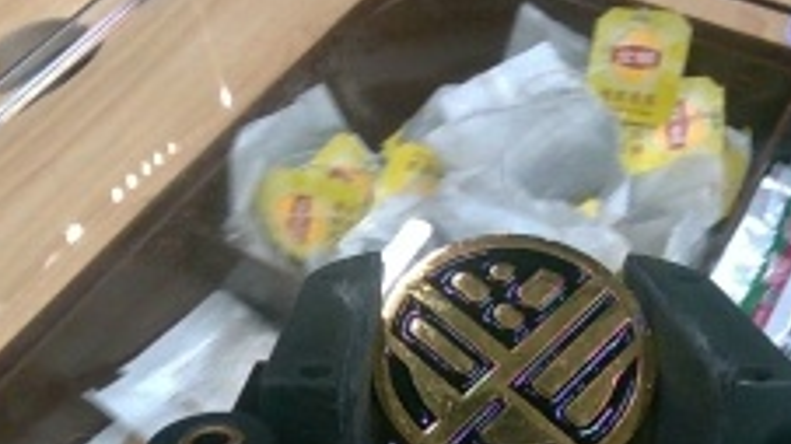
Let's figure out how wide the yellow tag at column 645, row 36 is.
~2.7 centimetres

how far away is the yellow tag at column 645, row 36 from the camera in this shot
~22.4 centimetres

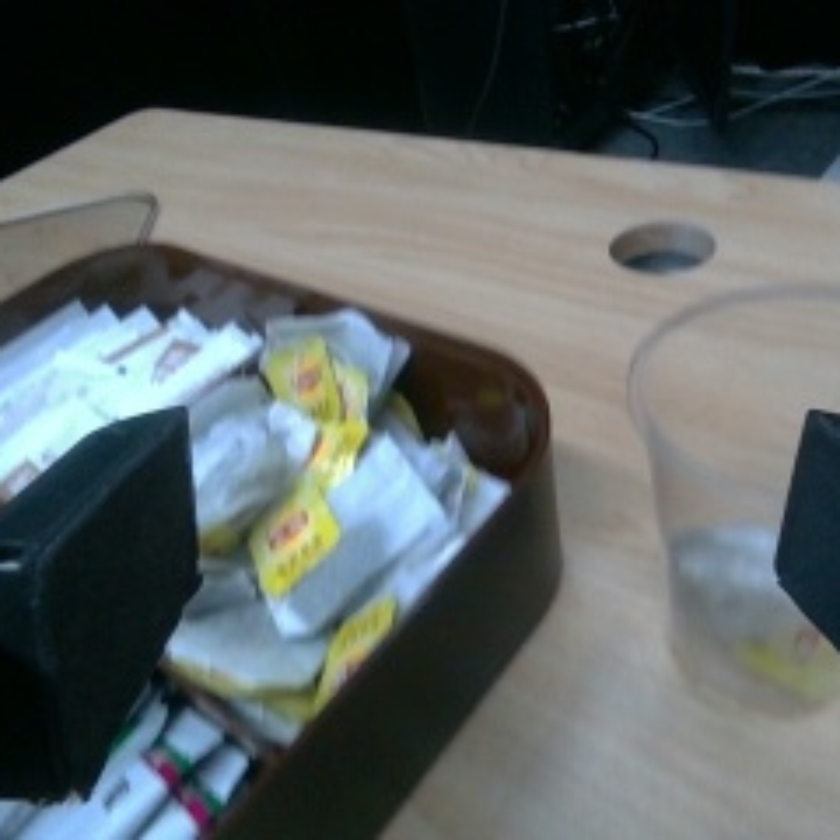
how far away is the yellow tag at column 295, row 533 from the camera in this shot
~22.3 centimetres

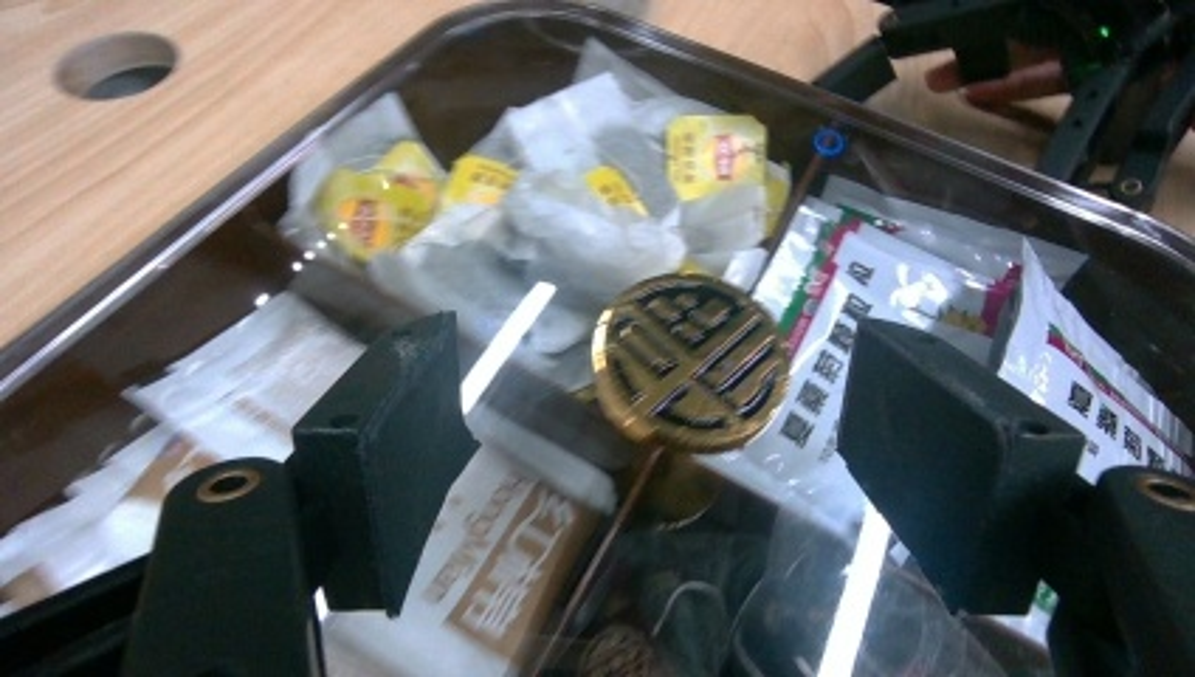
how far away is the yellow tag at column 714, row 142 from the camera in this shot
~20.4 centimetres

